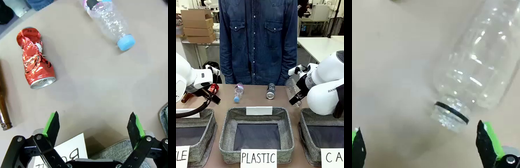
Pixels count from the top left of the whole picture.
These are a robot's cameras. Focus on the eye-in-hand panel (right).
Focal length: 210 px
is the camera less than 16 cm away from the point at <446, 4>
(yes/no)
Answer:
no
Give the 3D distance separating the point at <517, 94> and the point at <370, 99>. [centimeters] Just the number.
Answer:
20
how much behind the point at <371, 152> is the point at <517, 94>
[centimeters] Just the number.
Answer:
5
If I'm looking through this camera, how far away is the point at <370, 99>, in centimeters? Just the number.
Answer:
24
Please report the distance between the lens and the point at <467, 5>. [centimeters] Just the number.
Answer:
28
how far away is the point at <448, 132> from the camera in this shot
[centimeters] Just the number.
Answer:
26
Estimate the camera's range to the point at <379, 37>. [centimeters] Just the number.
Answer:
25
